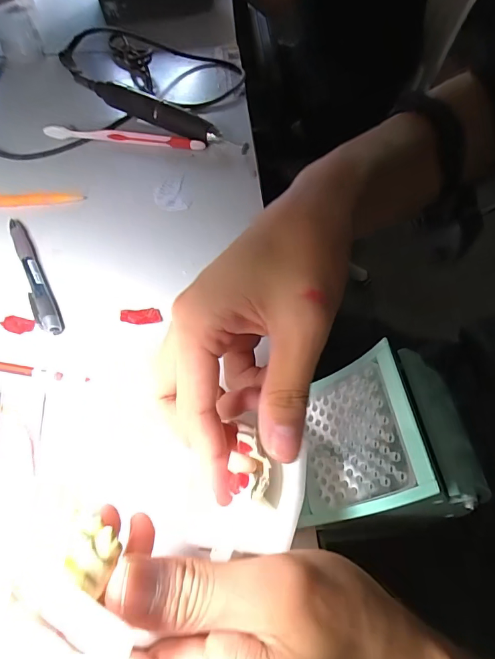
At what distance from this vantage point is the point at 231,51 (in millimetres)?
556

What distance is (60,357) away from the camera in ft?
0.91

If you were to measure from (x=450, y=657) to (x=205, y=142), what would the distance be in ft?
1.40

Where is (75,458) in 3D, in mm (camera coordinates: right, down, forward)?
(-105, 79, 246)

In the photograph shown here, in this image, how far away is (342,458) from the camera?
0.21 metres

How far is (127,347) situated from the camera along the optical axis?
0.920 ft

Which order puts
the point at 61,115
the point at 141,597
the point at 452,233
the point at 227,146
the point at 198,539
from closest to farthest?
the point at 141,597 < the point at 198,539 < the point at 452,233 < the point at 227,146 < the point at 61,115

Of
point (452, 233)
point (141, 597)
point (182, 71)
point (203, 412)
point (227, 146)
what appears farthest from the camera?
point (182, 71)

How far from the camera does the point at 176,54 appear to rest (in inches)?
20.63

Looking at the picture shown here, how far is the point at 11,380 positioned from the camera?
26.8 centimetres

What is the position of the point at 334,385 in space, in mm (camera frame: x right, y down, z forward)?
(49, 32, 225)

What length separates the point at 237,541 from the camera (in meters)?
0.18

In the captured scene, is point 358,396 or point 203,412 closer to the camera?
point 203,412

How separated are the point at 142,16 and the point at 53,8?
0.21m

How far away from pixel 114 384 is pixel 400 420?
0.588ft

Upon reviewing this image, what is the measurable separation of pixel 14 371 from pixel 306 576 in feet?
0.75

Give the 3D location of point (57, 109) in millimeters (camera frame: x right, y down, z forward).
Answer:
(-283, -328, 602)

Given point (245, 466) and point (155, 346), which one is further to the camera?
point (155, 346)

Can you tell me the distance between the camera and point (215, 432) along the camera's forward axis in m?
0.18

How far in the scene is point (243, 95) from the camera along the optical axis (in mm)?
477

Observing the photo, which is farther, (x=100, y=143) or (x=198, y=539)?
(x=100, y=143)

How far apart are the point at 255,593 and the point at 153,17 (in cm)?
79.8

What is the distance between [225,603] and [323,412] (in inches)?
4.53
